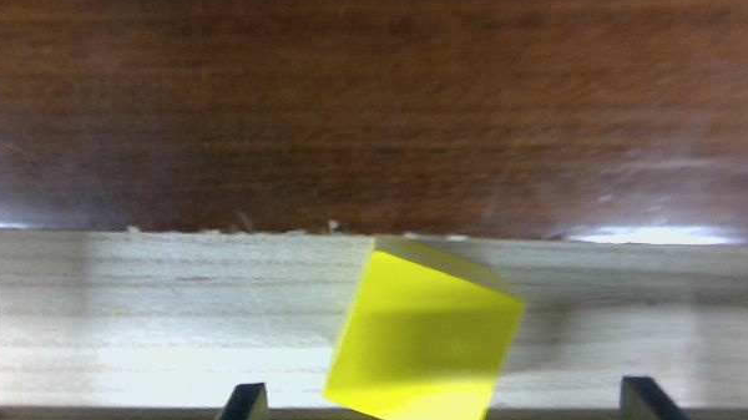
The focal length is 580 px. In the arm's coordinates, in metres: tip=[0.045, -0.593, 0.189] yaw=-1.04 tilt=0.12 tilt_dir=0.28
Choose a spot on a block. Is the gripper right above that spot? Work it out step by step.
Block: at (423, 345)
Spot straight below the gripper: (431, 361)
Error right in the picture: about -0.003 m
Error up in the picture: about 0.005 m
Picture right, in the arm's axes = (cos(yaw), sin(yaw)) = (cos(-1.04), sin(-1.04)) = (0.506, -0.862)
Picture up, in the arm's axes = (-sin(yaw), cos(yaw)) = (0.862, 0.506)
Move = error right * picture right + error up * picture up = -0.003 * (0.506, -0.862) + 0.005 * (0.862, 0.506) = (0.003, 0.005) m
Goal = tip + move = (0.045, -0.593) + (0.003, 0.005) = (0.048, -0.588) m
Length of the move = sqrt(0.003^2 + 0.005^2) = 0.006 m
Lined up (within 0.02 m)? 0.006 < 0.02, so yes
